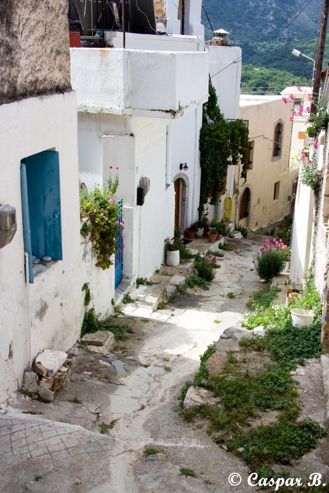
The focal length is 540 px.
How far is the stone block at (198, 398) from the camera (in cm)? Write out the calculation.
Edge pixels: (184, 398), (213, 398)
Physical span ≈ 31.4 cm
Apparent span = 213 − 184 = 29 px
Distance = focal length × physical span / apparent span = 540 × 31.4 / 29 = 584.7 cm
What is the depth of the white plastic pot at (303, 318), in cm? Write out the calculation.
Edge pixels: (291, 318), (314, 318)
Physical span ≈ 31.2 cm
Apparent span = 314 − 291 = 23 px
Distance = focal length × physical span / apparent span = 540 × 31.2 / 23 = 732.5 cm
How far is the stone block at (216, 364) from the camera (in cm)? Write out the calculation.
Edge pixels: (216, 351), (216, 375)
Physical span ≈ 28.3 cm
Apparent span = 375 − 351 = 24 px
Distance = focal length × physical span / apparent span = 540 × 28.3 / 24 = 636.8 cm
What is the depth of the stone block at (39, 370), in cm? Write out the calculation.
Edge pixels: (32, 365), (46, 374)
Physical span ≈ 17.5 cm
Apparent span = √((46 − 32)² + (374 − 365)²) = 17 px
Distance = focal length × physical span / apparent span = 540 × 17.5 / 17 = 555.9 cm
